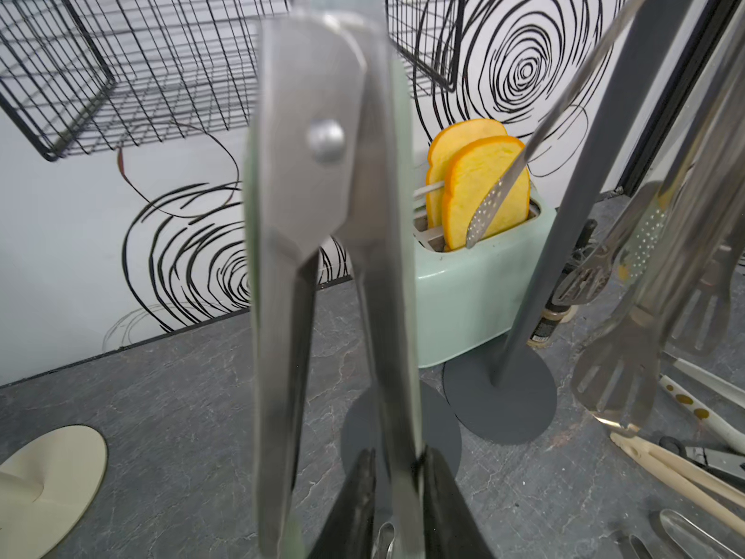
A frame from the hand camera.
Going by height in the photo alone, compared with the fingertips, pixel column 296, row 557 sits lower.
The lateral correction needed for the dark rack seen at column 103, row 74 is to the left.
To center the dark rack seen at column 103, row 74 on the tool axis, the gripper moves 25.8 centimetres to the left and 11.7 centimetres up.
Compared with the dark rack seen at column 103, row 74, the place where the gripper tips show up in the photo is lower.
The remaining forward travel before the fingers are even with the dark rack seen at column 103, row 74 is 26.0 centimetres.
